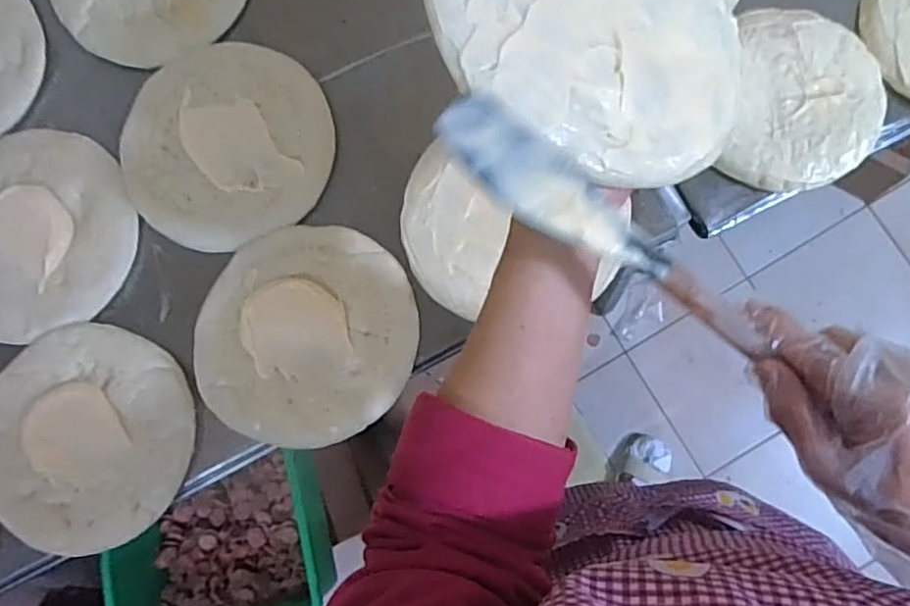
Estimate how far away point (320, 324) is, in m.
0.569
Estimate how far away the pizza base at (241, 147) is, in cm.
60.8
